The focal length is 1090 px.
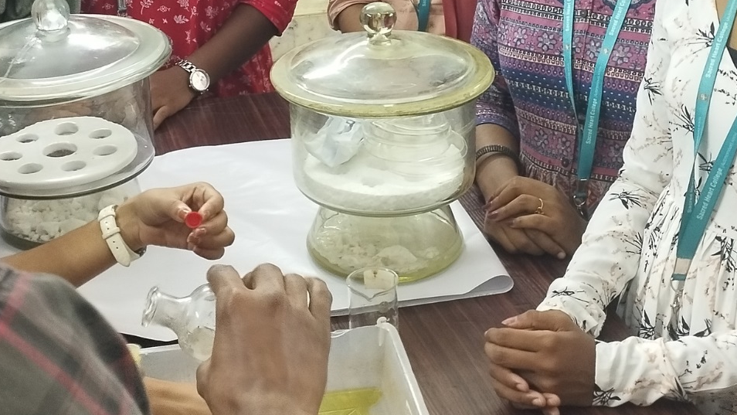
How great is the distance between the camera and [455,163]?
1471 mm

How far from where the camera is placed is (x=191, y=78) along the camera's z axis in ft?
6.87

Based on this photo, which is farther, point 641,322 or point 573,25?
point 573,25

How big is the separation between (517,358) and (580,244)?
1.16 feet

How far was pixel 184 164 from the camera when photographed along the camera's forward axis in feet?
6.17

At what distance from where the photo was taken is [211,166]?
1870mm

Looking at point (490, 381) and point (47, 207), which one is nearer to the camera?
point (490, 381)

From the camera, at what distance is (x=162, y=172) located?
185 centimetres

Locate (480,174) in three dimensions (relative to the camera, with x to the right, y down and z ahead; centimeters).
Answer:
(19, -6, 183)

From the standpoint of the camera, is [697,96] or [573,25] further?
[573,25]

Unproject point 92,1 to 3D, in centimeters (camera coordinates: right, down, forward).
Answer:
(-58, -43, 224)

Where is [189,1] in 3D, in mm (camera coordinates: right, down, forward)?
(-374, -429, 2243)

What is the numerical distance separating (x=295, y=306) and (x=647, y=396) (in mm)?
529

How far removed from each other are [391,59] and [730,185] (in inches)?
17.9

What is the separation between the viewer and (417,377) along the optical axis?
4.40ft

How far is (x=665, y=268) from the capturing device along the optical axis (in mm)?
1446

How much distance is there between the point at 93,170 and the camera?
1.49 metres

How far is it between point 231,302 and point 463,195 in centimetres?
86

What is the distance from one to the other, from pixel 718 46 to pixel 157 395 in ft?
2.69

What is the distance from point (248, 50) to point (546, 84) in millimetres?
760

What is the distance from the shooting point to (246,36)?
7.54 feet
